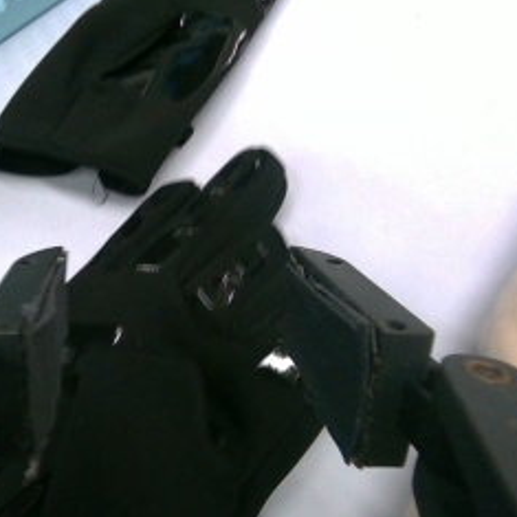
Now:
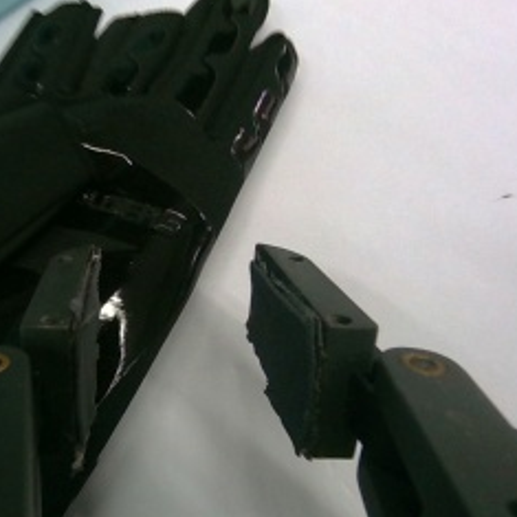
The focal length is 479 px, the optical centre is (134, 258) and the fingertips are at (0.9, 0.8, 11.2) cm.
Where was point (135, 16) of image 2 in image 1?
out of view
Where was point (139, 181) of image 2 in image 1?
[209, 13]
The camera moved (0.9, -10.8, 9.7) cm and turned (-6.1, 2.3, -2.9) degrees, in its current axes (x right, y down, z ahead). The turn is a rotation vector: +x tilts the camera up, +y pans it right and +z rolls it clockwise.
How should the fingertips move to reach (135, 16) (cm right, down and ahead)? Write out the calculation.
Match in image 1: out of view, so can't triangulate
Depth by eye ≈ 17.2 cm
Right of the camera = (x − centre x) × depth ÷ focal length = (135 − 134) × 17.2 ÷ 479 = 0.0 cm
Down from the camera = (y − centre y) × depth ÷ focal length = (16 − 258) × 17.2 ÷ 479 = -8.7 cm
Offset = (right, down, depth) − fingertips = (0.0, -8.7, 17.2) − (0.9, 0.8, 11.2) = (-0.9, -9.5, 6.0) cm
Between the fingers? no
